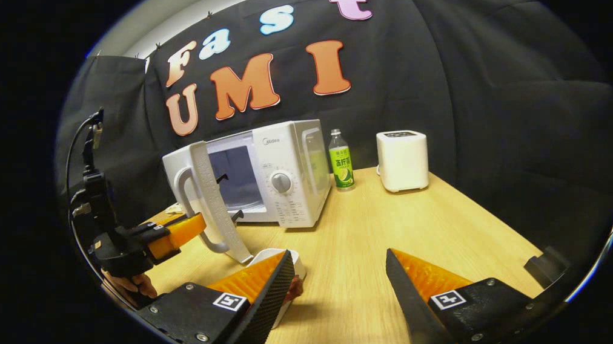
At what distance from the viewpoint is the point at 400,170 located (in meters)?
0.431

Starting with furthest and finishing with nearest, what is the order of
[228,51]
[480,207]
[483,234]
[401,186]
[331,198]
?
1. [228,51]
2. [331,198]
3. [401,186]
4. [480,207]
5. [483,234]

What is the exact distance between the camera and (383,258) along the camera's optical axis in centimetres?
25.5

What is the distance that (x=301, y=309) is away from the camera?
7.65 inches

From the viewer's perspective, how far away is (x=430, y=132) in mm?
661

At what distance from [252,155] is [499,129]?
793mm

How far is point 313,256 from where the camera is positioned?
0.313m

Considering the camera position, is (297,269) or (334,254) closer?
(297,269)

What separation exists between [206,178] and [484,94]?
0.869 meters

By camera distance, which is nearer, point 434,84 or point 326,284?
point 326,284

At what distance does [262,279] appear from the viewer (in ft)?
0.359

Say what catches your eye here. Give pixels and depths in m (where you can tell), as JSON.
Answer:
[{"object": "dish", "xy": [263, 256]}, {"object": "table", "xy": [373, 229], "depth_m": 0.343}, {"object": "white toaster", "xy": [402, 160], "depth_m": 0.420}, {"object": "white microwave", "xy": [288, 169], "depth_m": 0.361}, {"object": "green-labelled bottle", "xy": [342, 160], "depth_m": 0.551}]

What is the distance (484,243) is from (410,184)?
10.71 inches

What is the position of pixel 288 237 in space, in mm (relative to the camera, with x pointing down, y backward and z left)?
(162, -396, 43)

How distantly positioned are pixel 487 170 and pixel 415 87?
486 millimetres

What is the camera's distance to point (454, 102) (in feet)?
1.884

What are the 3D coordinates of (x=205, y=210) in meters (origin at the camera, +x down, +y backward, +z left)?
(0.065, -0.259, 0.158)

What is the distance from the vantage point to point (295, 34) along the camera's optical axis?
655mm
